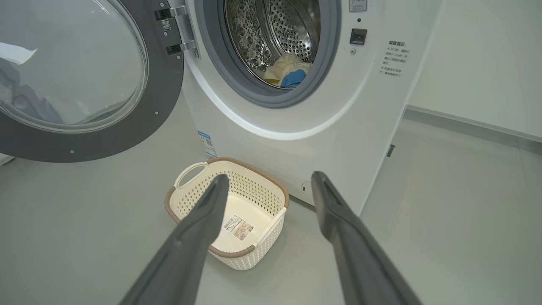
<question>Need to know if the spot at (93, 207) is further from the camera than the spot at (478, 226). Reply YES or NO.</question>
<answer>YES</answer>
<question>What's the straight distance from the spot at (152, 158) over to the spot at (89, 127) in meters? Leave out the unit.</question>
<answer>0.486</answer>
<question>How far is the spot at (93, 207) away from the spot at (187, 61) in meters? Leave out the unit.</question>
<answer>0.587</answer>
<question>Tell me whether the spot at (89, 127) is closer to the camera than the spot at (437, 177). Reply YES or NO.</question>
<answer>YES</answer>
